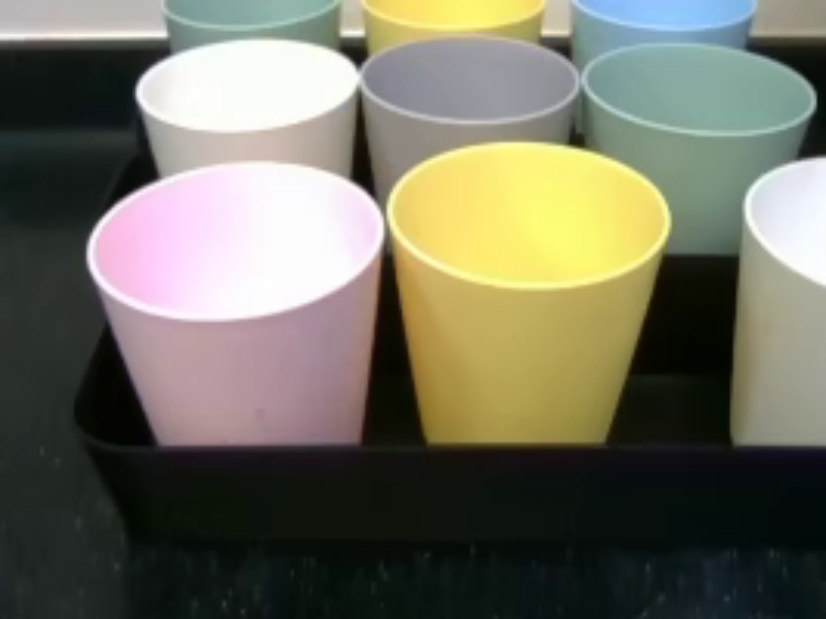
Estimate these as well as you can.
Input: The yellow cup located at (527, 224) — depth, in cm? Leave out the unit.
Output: 29.5
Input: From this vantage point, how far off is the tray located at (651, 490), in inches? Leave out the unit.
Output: 10.5
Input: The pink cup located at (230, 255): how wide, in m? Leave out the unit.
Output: 0.066
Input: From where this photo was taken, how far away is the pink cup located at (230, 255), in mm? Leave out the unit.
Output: 289
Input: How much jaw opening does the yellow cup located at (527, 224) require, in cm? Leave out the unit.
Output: 6.2
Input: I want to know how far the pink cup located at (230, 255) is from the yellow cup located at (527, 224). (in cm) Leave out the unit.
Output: 8.7
